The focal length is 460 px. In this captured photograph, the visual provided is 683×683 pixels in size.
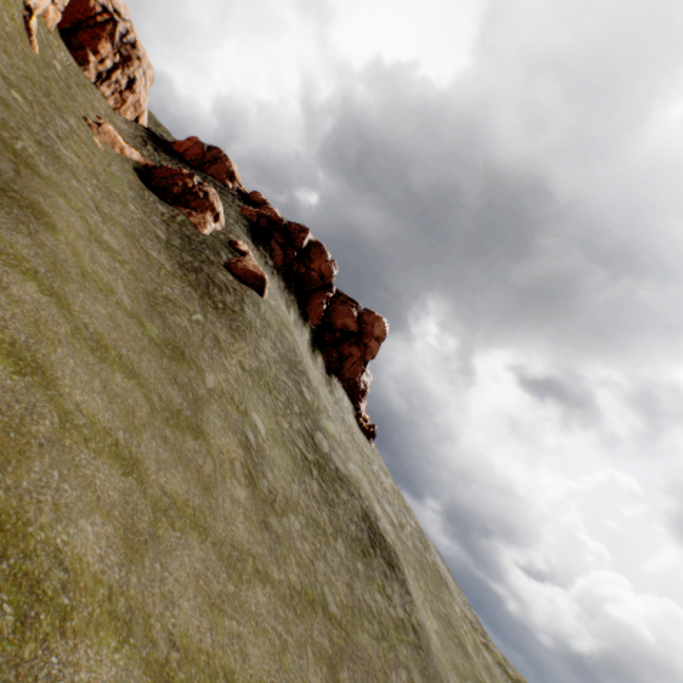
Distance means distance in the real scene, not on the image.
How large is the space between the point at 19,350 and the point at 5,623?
14.2ft

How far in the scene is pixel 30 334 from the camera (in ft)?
27.0

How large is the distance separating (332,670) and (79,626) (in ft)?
33.3

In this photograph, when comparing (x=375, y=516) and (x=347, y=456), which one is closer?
(x=375, y=516)

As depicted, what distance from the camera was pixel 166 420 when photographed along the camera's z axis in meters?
12.5

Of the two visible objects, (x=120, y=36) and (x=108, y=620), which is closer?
(x=108, y=620)

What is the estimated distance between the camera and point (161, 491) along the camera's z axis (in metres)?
10.4

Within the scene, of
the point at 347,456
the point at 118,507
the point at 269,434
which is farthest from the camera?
the point at 347,456

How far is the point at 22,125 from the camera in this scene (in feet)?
48.4

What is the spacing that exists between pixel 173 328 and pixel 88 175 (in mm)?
8495

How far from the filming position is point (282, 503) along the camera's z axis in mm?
17334

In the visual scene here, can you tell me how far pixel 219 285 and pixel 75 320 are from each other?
13.4 m

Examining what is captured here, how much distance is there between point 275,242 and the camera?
117 ft

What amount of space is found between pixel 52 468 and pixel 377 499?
28657 mm

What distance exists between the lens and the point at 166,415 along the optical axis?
41.4ft

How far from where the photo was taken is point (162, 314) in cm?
1664

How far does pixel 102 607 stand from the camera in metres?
6.80

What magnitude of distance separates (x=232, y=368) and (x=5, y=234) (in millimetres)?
11175

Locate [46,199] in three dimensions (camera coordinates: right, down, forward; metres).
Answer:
(-8.82, -4.24, 12.57)

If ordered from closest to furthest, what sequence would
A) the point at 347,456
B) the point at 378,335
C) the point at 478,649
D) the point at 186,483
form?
1. the point at 186,483
2. the point at 347,456
3. the point at 478,649
4. the point at 378,335

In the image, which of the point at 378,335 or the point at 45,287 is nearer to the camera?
the point at 45,287

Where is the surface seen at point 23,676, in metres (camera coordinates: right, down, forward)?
(-3.53, 3.67, 5.09)

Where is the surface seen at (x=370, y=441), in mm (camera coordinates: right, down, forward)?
(2363, 9036, 43776)
